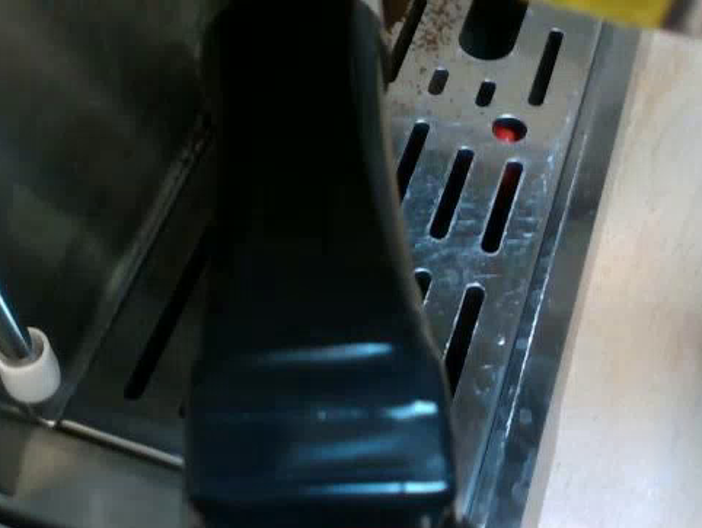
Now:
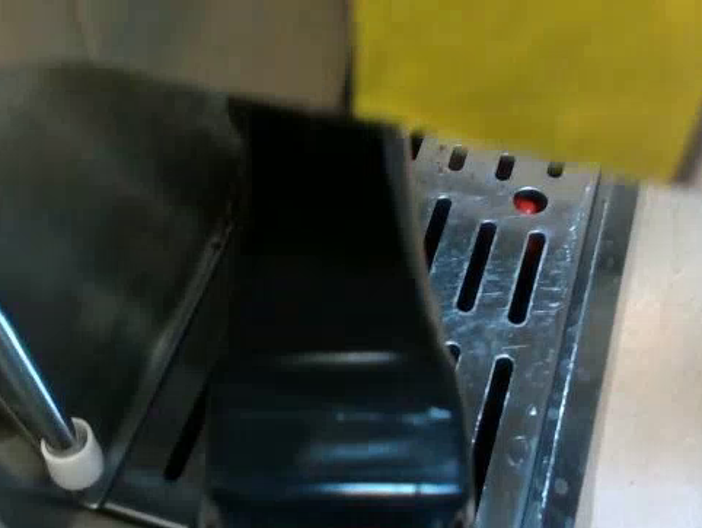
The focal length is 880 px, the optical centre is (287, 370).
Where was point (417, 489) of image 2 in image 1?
moved
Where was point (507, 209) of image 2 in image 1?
[485, 136]
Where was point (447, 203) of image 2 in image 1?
[425, 128]
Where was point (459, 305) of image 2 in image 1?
[432, 232]
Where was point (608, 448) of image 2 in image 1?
[574, 385]
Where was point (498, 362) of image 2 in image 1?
[469, 291]
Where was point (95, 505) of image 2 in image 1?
[53, 422]
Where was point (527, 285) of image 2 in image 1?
[502, 214]
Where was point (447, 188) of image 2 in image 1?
[426, 113]
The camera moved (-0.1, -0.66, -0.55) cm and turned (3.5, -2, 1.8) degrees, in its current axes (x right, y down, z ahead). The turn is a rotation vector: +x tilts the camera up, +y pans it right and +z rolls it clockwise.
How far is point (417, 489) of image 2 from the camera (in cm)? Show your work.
In image 1: it moved, so can't triangulate
Estimated depth: about 8.5 cm
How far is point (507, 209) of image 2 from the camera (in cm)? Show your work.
In image 1: (485, 136)
Lens distortion: small
With the camera's turn undone = (485, 136) rotated by (-3.5, 2, -1.8) degrees = (508, 185)
Disparity in y = 185 - 209 = -24 px
Pixels from centre = 185 - 370 = -185 px
Depth = (focal length * move down - pixels from centre * move ahead) / disparity = (880 * (-0.66) - (-185) * (-0.55)) / (-24) = (-580.8 - 101.75) / (-24) = -682.55 / (-24) = 28.4 cm
